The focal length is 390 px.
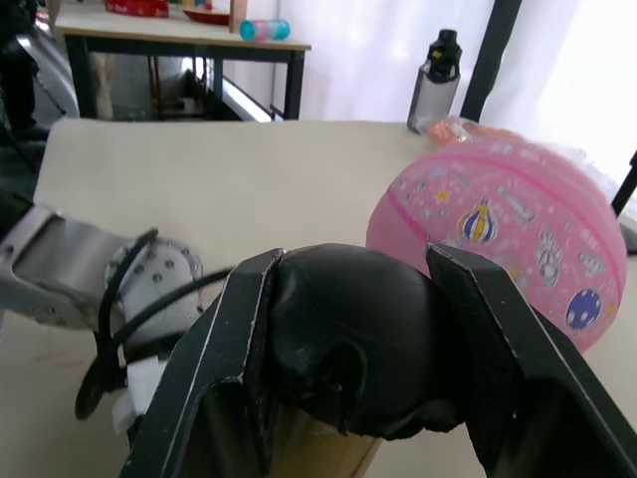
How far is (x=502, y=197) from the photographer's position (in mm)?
214

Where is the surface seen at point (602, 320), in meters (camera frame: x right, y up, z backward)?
(0.162, -0.049, -0.218)

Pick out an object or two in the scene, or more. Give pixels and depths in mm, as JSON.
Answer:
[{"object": "black handle", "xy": [348, 339], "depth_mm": 63}]

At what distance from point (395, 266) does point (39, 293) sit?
0.707 feet

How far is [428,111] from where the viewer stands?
78.8cm

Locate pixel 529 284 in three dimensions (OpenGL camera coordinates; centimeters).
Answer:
(11.1, -2.6, -20.3)

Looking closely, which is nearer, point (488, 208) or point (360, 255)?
point (360, 255)

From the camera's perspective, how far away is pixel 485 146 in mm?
249

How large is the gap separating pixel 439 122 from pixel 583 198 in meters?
0.501

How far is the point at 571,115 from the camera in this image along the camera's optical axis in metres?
0.783

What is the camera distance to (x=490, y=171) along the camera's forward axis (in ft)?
0.744

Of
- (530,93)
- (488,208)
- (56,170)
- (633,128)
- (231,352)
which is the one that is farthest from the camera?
(530,93)

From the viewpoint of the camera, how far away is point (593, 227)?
0.211 metres

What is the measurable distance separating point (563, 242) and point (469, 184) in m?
0.059

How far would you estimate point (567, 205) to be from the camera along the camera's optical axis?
213 mm

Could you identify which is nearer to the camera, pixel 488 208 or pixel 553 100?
pixel 488 208

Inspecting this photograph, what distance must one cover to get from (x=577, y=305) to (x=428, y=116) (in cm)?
65.7

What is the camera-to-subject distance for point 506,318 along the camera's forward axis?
0.062 metres
